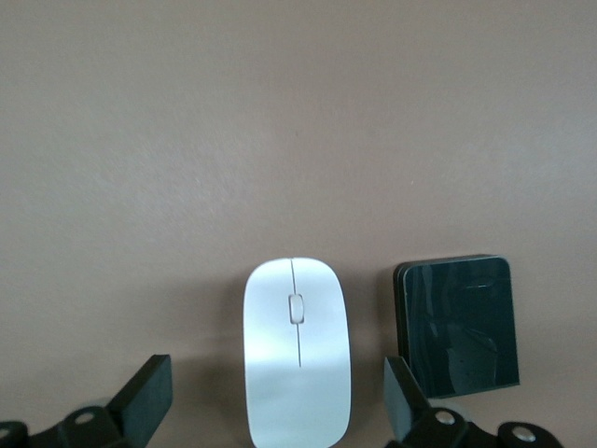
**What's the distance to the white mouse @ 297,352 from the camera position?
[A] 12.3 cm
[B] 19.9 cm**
B

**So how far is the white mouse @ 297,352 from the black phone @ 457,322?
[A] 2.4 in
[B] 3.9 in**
B

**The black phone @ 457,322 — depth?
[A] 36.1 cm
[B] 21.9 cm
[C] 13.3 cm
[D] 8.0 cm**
B

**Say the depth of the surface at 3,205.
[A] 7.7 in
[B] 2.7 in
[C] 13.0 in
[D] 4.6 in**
A

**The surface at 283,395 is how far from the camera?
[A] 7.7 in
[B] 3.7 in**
A

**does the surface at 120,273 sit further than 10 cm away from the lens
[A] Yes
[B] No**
A

